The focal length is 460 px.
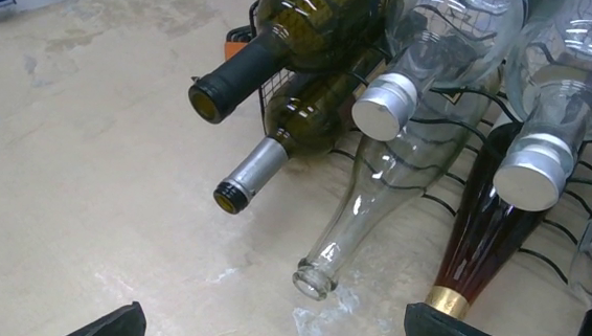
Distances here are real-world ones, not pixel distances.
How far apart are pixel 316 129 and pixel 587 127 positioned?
199 millimetres

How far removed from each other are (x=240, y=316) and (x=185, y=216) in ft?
0.366

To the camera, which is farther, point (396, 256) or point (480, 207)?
point (396, 256)

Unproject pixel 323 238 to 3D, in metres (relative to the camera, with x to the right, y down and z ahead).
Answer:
(0.020, 0.053, 0.338)

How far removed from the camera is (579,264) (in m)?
0.334

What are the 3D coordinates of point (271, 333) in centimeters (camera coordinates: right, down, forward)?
(-2.0, 13.1, 35.2)

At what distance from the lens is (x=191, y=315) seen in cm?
36.1

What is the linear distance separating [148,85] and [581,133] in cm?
43.2

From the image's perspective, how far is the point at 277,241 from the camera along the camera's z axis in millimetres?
402

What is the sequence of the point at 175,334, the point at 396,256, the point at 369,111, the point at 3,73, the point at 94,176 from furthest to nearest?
the point at 3,73, the point at 94,176, the point at 396,256, the point at 175,334, the point at 369,111

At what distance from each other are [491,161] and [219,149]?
0.255 m

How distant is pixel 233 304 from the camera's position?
1.202ft

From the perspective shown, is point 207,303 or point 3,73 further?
point 3,73

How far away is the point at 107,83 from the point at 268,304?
33.2 cm

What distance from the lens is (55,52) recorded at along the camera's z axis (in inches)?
22.30

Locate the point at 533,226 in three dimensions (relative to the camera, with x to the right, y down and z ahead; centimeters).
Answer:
(18.3, 4.6, 35.2)

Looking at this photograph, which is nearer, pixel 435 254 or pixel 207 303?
pixel 207 303

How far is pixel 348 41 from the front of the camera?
1.162 feet

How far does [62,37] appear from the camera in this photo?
1.915 feet

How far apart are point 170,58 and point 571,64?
1.404ft

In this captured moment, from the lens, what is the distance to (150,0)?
0.629 m

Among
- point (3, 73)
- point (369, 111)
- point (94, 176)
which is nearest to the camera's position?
point (369, 111)

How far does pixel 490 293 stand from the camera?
0.372 m
